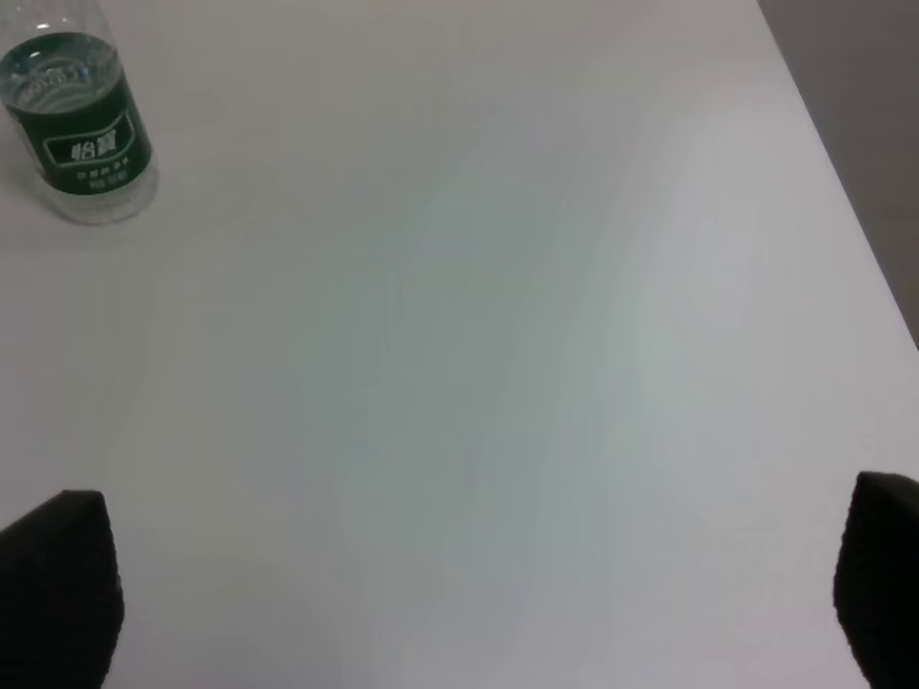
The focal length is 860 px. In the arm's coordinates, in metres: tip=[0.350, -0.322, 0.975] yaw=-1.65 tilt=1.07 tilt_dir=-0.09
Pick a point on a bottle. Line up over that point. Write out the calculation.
Bottle: pixel (82, 132)
Going straight down, the gripper lands: below the image
Gap right in the image ≈ -0.179 m
Gap up in the image ≈ 0.291 m
Image right, in the arm's axes = (cos(yaw), sin(yaw)) = (cos(-1.65), sin(-1.65)) = (-0.079, -0.997)
Image up, in the arm's axes = (-sin(yaw), cos(yaw)) = (0.997, -0.079)
Move = gap right × image right + gap up × image up = -0.179 × (-0.079, -0.997) + 0.291 × (0.997, -0.079) = (0.304, 0.155) m
New position = tip + move = (0.350, -0.322) + (0.304, 0.155) = (0.654, -0.167) m
Distance to move = √(0.304² + 0.155²) = 0.341 m
Already lined up (within 0.02 m)? 0.341 ≥ 0.02, so no
